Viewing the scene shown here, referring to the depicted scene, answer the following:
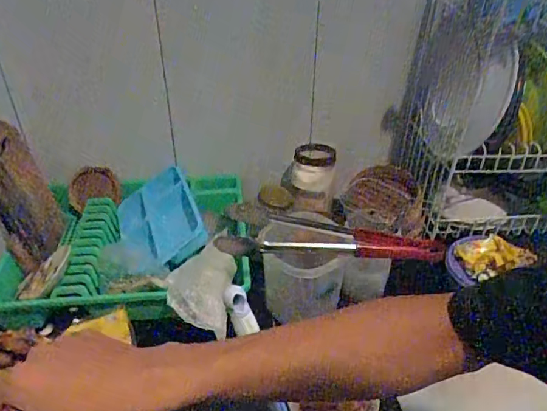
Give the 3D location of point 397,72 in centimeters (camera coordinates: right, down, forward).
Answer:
(21.6, -23.2, 79.5)

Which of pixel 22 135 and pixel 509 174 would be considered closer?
pixel 509 174

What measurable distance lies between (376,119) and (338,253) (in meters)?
0.354

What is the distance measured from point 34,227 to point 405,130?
0.777m

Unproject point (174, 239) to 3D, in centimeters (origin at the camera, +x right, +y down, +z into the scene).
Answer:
(-19.6, 6.6, 90.0)

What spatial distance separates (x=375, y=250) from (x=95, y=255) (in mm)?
504

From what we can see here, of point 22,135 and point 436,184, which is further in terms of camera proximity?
point 22,135

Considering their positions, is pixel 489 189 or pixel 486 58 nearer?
pixel 486 58

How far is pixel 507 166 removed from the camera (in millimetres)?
792

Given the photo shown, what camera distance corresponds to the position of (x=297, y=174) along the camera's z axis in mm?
929

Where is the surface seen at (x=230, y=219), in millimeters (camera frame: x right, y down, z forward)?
(-73, 23, 768)

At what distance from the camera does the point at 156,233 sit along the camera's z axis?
921 mm

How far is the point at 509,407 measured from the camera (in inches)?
24.49

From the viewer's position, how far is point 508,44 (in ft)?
2.264

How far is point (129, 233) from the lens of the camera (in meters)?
0.903

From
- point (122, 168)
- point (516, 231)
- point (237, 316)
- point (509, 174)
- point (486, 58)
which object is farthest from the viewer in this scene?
point (122, 168)

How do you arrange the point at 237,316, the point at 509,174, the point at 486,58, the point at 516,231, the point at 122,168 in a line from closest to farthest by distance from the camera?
the point at 237,316
the point at 486,58
the point at 509,174
the point at 516,231
the point at 122,168

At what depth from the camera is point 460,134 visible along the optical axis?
2.629 ft

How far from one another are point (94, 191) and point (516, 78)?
2.837 feet

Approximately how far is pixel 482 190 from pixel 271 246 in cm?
42.5

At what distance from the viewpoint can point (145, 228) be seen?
3.005 ft

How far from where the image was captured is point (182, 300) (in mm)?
642

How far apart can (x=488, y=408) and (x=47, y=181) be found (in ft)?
2.914
